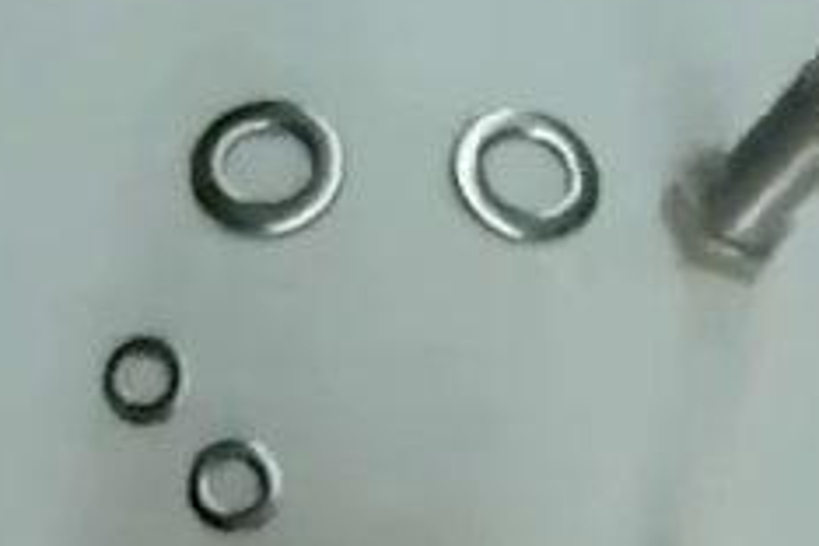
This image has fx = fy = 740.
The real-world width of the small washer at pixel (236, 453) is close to 1.8 centimeters.
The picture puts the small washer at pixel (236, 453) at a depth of 15.0 centimeters.
